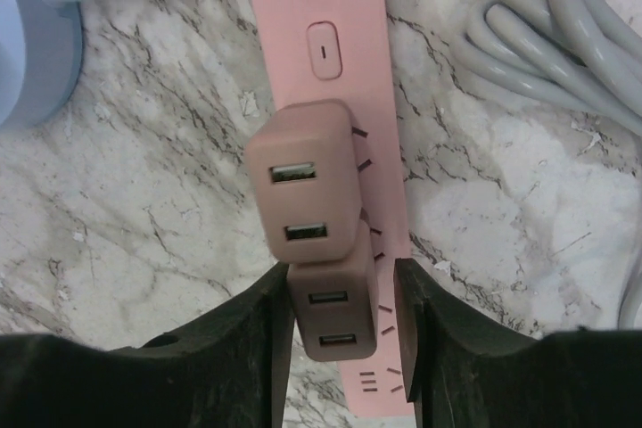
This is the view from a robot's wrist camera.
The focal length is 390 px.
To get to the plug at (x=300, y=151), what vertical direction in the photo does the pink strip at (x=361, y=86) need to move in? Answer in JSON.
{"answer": "down"}

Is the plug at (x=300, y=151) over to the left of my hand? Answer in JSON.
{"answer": true}

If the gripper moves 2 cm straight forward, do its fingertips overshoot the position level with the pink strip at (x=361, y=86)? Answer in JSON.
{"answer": false}

